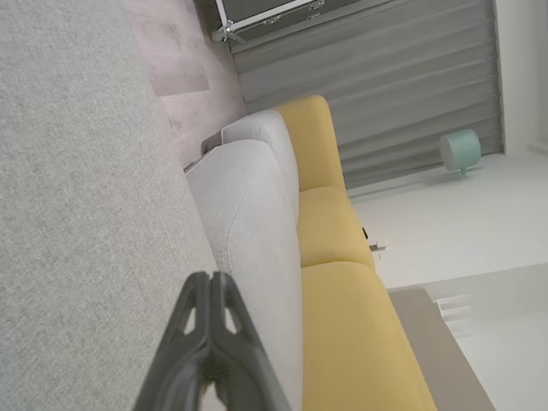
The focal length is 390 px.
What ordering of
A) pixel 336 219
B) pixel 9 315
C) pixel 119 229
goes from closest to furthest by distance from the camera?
1. pixel 9 315
2. pixel 119 229
3. pixel 336 219

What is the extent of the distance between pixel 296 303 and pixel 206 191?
0.47 metres

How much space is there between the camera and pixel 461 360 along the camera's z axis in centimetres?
149.1

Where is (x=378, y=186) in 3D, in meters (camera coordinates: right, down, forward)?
(0.910, -0.156, 3.700)

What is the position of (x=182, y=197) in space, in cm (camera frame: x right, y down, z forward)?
(-8.3, -0.7, 34.6)

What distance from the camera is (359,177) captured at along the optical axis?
3.79 metres

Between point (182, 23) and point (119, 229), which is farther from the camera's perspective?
point (182, 23)

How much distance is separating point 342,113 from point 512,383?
8.252 ft

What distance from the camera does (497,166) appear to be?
3450 mm

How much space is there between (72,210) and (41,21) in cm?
10.3

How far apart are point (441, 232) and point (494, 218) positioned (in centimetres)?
31.7

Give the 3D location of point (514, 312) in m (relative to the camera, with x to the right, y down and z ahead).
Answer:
(1.177, 0.535, 2.042)

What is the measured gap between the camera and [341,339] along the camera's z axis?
1.24 metres

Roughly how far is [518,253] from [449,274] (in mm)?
361

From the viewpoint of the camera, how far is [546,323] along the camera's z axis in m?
1.96

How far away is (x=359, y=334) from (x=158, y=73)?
46.59 inches

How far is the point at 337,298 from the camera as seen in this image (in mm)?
1485

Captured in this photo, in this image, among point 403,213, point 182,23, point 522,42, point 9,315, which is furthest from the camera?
point 522,42

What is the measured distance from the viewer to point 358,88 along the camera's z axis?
3.56 meters

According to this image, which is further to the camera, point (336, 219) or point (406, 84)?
point (406, 84)

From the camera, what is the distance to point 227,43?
128.54 inches

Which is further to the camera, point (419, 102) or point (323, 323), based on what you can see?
point (419, 102)

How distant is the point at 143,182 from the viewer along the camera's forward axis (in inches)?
10.19
